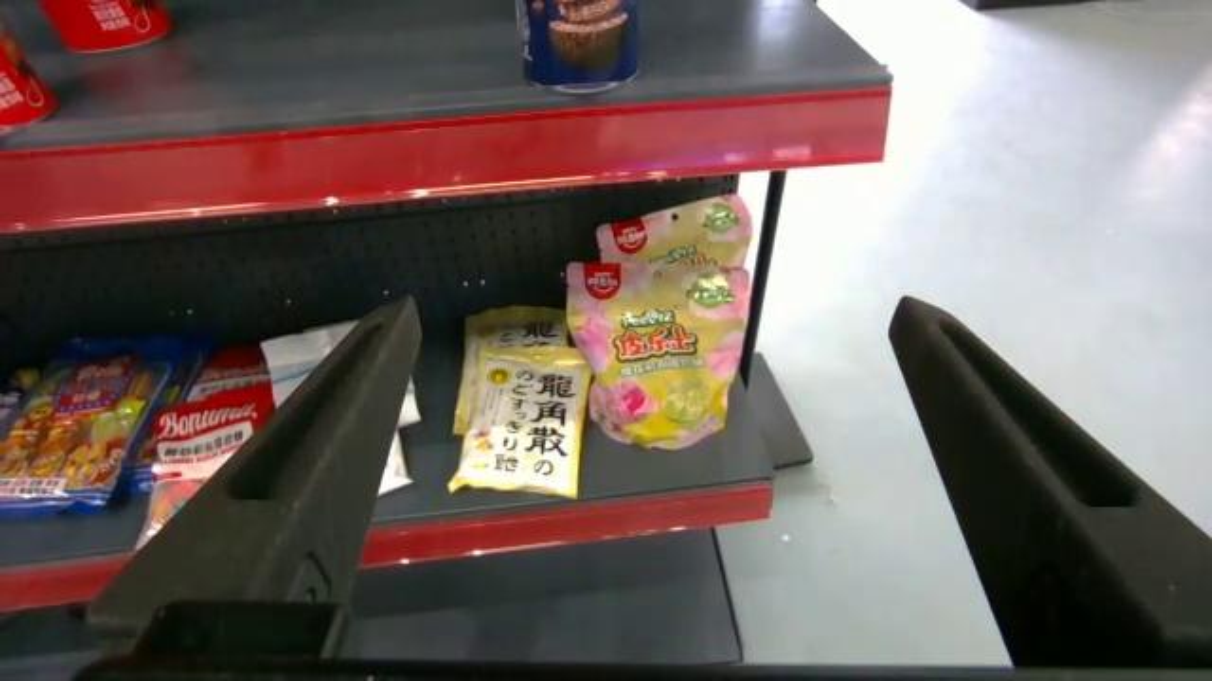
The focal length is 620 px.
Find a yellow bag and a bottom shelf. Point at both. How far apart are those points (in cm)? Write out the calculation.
Yellow bag: at (523, 396), depth ~ 69.9 cm
Bottom shelf: at (569, 509), depth ~ 63.6 cm
Offset in the image plane ~ 12.3 cm
Depth offset = 69.9 - 63.6 = 6.3 cm
Total distance = sqrt(offset in the image plane**2 + depth offset**2) = sqrt(12.3**2 + 6.3**2) = 13.8 cm
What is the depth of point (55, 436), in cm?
67.6
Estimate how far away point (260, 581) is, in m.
0.07
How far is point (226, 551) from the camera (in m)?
0.07
